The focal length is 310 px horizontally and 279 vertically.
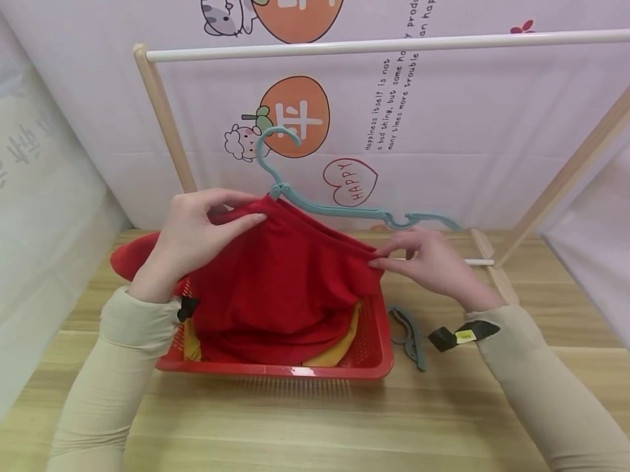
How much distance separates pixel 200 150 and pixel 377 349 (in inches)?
19.65

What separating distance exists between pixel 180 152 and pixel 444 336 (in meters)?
0.467

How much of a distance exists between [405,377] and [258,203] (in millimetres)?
401

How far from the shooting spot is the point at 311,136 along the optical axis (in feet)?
1.893

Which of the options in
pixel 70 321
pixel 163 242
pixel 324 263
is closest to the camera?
pixel 163 242

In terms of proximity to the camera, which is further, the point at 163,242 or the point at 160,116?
the point at 160,116

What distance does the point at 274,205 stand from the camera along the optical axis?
1.175ft

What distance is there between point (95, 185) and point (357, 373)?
0.663m

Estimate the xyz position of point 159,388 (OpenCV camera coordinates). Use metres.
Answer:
(-0.254, 0.280, 0.487)

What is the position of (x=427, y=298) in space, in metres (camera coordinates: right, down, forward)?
(0.230, 0.143, 0.678)

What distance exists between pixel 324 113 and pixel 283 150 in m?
0.107

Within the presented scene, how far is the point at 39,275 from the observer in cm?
49.4

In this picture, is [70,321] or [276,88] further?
[70,321]

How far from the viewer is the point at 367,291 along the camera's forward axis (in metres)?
0.474

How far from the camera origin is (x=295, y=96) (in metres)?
0.518

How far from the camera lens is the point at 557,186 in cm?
54.4

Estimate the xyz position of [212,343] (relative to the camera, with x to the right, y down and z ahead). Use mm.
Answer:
(-166, 195, 491)

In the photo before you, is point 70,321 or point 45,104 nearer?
point 45,104

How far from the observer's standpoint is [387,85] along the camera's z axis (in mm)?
515

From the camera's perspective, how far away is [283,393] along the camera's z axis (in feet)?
1.630

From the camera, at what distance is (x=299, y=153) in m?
0.604

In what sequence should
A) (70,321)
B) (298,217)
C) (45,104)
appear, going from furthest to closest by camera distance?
(70,321)
(45,104)
(298,217)

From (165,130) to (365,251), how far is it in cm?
34.3
